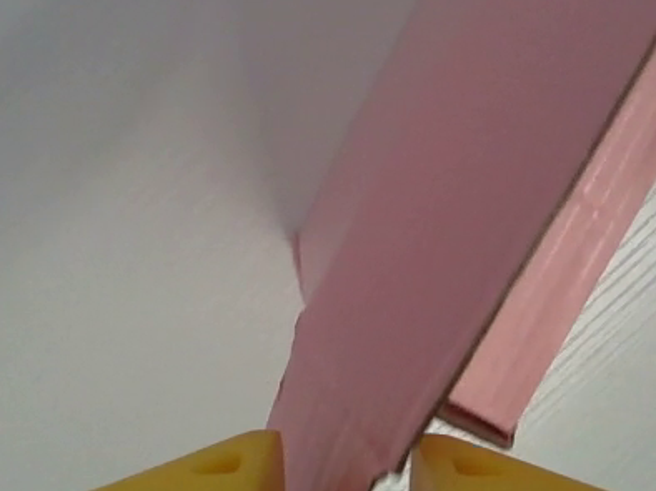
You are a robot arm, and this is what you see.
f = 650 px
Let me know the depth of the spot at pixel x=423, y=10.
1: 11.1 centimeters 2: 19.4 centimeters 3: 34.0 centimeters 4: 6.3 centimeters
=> 2
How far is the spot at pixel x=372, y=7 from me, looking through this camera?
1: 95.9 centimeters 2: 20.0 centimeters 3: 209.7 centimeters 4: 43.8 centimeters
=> 2
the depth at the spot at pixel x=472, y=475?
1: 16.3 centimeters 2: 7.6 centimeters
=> 2
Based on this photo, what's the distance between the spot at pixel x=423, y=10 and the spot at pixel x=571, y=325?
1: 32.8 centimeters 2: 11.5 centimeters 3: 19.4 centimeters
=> 2
